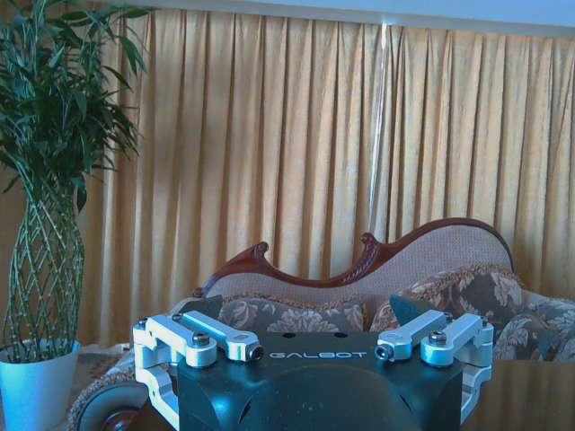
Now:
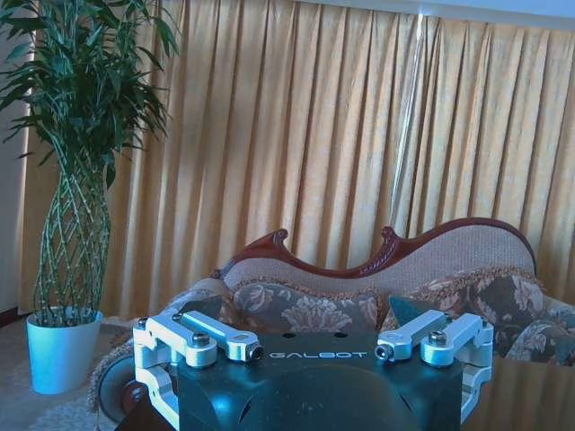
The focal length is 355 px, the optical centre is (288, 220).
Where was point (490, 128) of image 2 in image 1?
[458, 131]
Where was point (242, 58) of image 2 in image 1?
[211, 74]
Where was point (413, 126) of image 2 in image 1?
[385, 132]
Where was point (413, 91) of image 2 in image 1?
[383, 98]
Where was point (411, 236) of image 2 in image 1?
[390, 241]
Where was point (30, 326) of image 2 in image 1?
[1, 363]
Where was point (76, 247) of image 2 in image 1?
[48, 275]
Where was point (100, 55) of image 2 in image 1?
[64, 76]
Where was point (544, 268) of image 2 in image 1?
[519, 262]
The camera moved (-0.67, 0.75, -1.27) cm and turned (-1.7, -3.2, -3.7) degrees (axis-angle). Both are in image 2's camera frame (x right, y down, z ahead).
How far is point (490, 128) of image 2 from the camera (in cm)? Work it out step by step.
In image 1: (458, 131)
Lens distortion: small
With the camera's turn undone = (458, 131) rotated by (1.7, 3.2, 3.7) degrees = (491, 129)
Shift in x = 491 - 490 = 1 px, too small to triangulate
Estimated depth ≈ 238.5 cm
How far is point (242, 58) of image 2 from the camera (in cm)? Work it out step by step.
In image 1: (211, 74)
Lens distortion: small
With the camera's turn undone = (211, 74) rotated by (1.7, 3.2, 3.7) degrees = (241, 59)
Shift in x = 241 - 242 = -1 px, too small to triangulate
Estimated depth ≈ 235.7 cm
